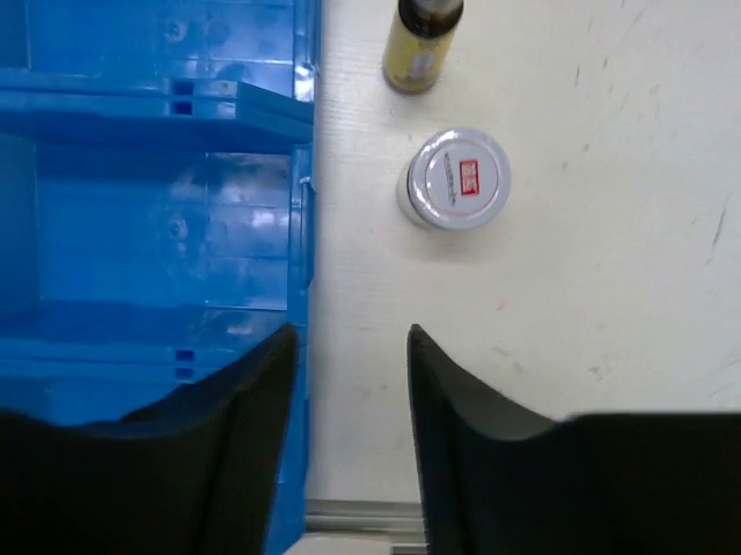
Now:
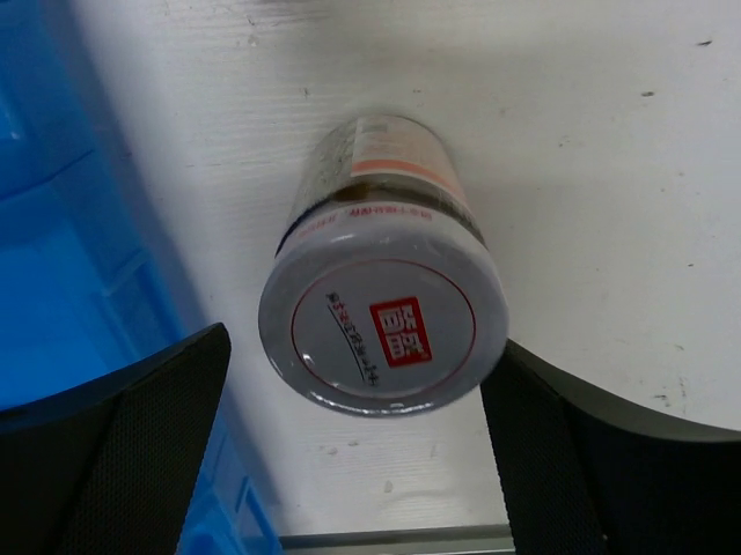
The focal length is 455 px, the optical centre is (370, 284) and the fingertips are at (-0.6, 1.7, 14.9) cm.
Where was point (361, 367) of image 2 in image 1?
[449, 194]
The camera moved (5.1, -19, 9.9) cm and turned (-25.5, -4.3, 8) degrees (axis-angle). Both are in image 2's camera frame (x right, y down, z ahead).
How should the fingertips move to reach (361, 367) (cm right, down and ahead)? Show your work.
In image 1: (449, 194)
Lens distortion: small
Corrected for the turn = (449, 194) rotated by (25.5, 4.3, -8) degrees = (475, -76)
Disparity in y = -76 - 367 = -443 px
Pixels from centre = -76 - 284 = -360 px
Depth = (focal length · move down - pixels from centre · move ahead) / disparity = (455 · (-19) - (-360) · 9.9) / (-443) = (-8645 - (-3564)) / (-443) = -5081 / (-443) = 11.5 cm
Right of the camera = (x - centre x) · depth / focal length = (361 - 370) · 11.5 / 455 = -0.2 cm
Down from the camera = (y - centre y) · depth / focal length = (367 - 284) · 11.5 / 455 = 2.1 cm
From the fingertips = (right, down, depth) - fingertips = (-0.2, 2.1, 11.5) - (-0.6, 1.7, 14.9) = (0.4, 0.4, -3.4) cm
Would closing now pinch that exact spot? no
